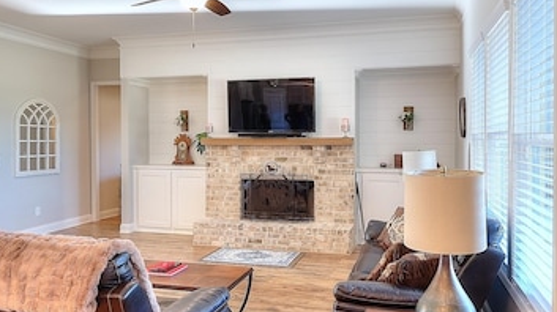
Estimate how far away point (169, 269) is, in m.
3.639
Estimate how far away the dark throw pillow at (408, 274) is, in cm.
256.1
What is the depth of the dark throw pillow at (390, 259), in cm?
297.5
